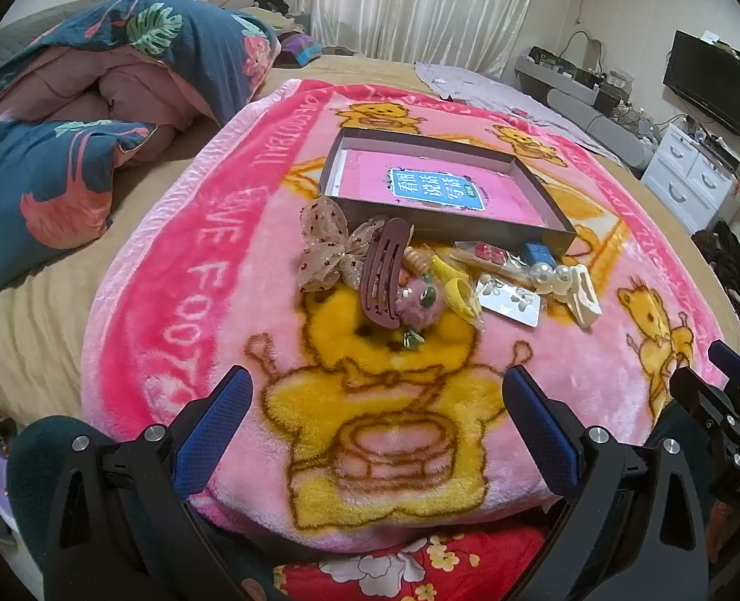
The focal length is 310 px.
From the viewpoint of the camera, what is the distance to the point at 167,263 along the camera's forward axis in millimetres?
254

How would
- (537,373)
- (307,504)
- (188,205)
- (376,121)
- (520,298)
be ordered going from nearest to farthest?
1. (307,504)
2. (537,373)
3. (520,298)
4. (188,205)
5. (376,121)

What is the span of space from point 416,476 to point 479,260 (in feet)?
0.614

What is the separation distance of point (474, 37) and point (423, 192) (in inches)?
112.05

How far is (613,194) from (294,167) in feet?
2.329

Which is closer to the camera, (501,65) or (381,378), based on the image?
(381,378)

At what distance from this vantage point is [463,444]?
19.3cm

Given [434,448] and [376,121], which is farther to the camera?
[376,121]

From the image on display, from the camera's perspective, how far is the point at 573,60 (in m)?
1.814

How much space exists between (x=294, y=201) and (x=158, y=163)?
0.328 metres

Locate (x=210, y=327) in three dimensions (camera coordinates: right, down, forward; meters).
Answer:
(-0.126, 0.023, 0.219)

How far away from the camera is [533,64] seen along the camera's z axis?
1.889 m

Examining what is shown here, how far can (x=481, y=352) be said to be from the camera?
0.736ft

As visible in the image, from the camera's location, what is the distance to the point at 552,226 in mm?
351

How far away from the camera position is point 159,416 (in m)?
0.168

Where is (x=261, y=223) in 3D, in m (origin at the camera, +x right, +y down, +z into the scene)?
(-0.115, -0.080, 0.303)

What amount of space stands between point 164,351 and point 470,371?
23.4 centimetres

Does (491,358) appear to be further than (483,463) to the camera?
Yes

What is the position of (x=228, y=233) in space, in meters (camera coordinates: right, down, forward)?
(-0.147, -0.068, 0.289)

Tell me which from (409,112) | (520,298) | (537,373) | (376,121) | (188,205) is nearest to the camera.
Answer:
(537,373)

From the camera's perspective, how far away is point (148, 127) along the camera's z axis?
33.3 centimetres

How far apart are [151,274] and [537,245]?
0.408 m

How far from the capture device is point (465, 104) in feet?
2.466
